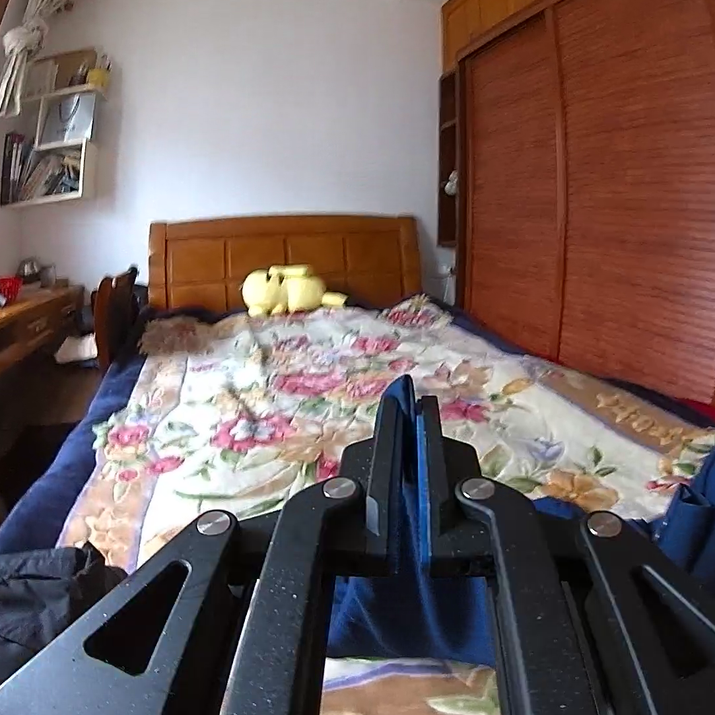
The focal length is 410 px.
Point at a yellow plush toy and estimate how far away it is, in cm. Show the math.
Pixel: (279, 289)
Edge pixels: (242, 294), (324, 284)
Apparent span = √((324 − 242)² + (294 − 284)²) = 83 px
Real span ≈ 37.5 cm
Depth = focal length × real span ÷ apparent span = 410 × 37.5 ÷ 83 = 185.2 cm
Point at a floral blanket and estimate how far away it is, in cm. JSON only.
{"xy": [242, 411], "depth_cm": 93.6}
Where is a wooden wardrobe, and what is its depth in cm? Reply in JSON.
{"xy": [616, 164], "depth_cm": 107.6}
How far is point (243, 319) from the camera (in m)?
1.624
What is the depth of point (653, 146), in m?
0.937
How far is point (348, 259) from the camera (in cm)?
210.0
